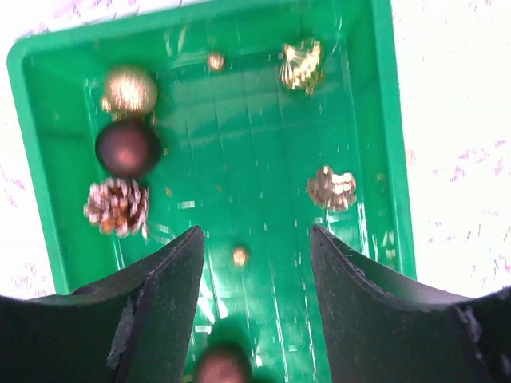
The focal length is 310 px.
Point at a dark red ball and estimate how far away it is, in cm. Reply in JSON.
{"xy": [128, 147], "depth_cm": 22.5}
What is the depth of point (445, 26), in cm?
23.7
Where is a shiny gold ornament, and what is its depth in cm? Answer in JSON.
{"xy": [302, 65], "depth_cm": 22.2}
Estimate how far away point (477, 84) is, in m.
0.239
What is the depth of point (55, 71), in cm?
22.5
